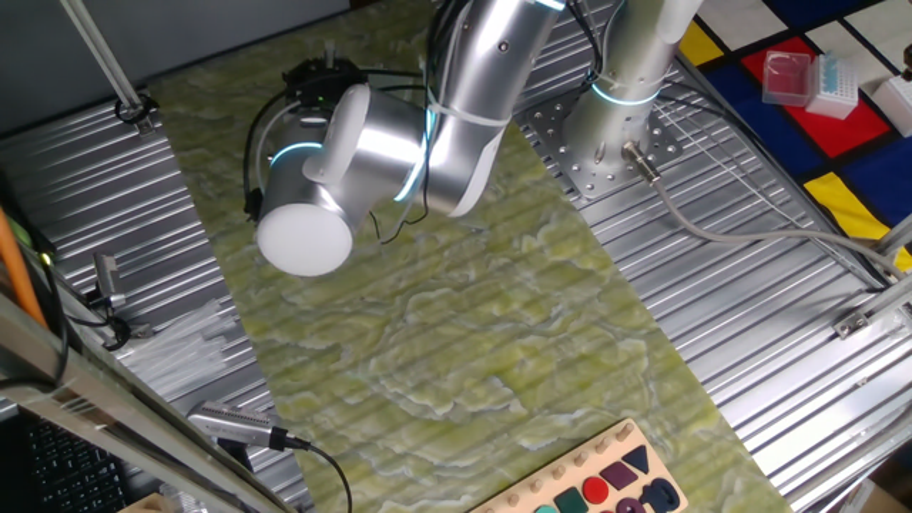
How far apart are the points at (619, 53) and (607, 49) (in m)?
0.023
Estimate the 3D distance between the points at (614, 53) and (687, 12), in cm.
12.6
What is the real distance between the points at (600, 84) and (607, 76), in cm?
2.7
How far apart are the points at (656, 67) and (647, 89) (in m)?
0.047
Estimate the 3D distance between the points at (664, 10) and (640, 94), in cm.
18.3
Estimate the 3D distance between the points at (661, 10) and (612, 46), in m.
0.118
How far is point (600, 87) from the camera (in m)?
1.077
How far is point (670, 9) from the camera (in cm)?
88.7
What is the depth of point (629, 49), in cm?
98.5
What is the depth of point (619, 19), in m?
0.979
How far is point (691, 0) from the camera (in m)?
0.891
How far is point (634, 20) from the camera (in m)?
0.947
